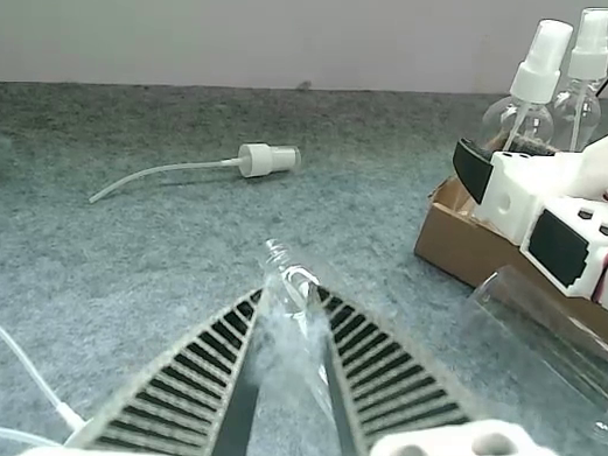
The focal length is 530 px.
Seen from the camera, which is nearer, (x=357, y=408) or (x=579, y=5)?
(x=357, y=408)

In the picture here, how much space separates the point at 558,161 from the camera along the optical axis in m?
0.277

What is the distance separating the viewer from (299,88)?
50.4 cm

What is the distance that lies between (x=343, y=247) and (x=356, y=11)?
0.823 feet

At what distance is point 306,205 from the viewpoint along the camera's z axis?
36.1 centimetres

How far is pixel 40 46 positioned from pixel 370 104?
0.286 m

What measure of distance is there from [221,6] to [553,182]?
299 millimetres

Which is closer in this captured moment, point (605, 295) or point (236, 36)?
point (605, 295)

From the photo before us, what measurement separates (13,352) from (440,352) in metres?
0.206

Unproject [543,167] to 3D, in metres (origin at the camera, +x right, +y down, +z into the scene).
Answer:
(0.125, -0.032, 0.275)

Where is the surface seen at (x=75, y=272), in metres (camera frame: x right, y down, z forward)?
(-0.119, 0.023, 0.275)

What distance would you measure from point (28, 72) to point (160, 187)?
168 millimetres

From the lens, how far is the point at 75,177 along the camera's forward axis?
33.5 cm

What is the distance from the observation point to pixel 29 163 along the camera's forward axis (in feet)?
1.104

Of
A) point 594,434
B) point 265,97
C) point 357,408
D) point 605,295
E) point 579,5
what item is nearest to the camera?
point 357,408

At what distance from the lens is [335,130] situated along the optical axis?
17.81 inches

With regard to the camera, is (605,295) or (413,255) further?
(413,255)

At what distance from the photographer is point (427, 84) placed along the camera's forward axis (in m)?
0.552

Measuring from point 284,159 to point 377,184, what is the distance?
0.246 feet

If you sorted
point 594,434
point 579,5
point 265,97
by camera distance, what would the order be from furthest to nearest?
point 579,5 > point 265,97 > point 594,434

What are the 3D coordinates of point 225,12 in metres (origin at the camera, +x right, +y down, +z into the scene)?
(-0.065, -0.178, 0.434)

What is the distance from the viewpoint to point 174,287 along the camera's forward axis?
280 millimetres

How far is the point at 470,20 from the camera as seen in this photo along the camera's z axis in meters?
0.519
